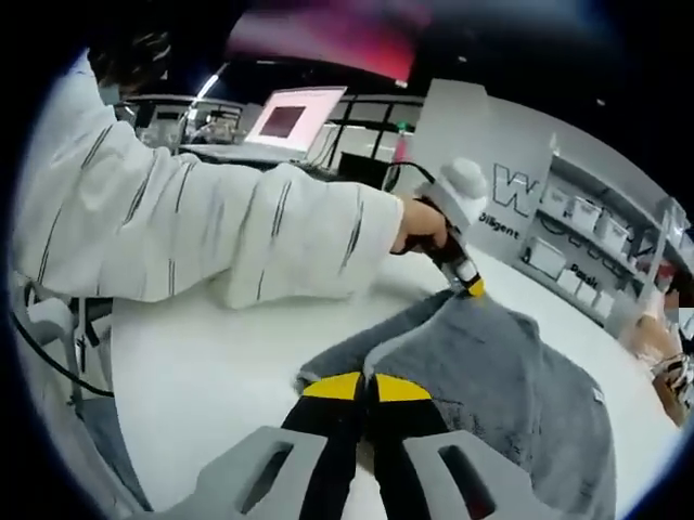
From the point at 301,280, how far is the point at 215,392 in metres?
0.127

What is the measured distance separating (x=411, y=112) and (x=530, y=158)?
2201 mm

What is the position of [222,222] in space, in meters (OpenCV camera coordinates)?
(-0.111, -0.037, 0.160)

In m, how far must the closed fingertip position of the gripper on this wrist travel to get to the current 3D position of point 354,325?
0.124

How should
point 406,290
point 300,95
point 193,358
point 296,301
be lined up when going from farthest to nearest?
point 300,95, point 406,290, point 296,301, point 193,358

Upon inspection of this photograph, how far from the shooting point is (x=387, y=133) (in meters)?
3.513

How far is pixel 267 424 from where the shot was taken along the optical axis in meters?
0.119

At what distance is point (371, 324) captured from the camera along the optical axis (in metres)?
0.259

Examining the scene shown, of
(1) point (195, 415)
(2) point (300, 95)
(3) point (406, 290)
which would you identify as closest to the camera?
(1) point (195, 415)

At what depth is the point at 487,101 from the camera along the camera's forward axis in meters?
1.961

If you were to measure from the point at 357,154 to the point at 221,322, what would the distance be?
4330mm

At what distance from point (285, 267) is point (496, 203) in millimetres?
2745

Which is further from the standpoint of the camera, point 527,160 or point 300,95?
point 527,160

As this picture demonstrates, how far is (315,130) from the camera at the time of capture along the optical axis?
521 millimetres

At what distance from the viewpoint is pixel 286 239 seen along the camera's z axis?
0.184 metres

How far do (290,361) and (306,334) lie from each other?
0.040m

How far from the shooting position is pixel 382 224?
21.3cm

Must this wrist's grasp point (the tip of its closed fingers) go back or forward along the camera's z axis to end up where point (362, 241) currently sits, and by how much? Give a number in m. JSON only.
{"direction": "forward", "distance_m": 0.083}

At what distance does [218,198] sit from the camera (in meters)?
0.156

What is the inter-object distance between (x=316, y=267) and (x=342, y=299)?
9.5cm

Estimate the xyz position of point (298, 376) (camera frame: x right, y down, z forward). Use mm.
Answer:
(-48, 86, 164)

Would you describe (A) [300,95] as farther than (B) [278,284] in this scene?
Yes

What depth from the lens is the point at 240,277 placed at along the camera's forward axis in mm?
185

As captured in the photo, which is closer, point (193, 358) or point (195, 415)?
point (195, 415)

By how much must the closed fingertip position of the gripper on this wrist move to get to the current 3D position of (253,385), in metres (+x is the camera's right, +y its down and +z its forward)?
(-0.091, 0.033, 0.016)

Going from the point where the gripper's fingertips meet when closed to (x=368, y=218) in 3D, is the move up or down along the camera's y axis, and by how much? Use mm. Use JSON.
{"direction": "up", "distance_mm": 101}

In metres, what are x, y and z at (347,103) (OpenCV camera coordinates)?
(-0.237, -3.479, 3.919)
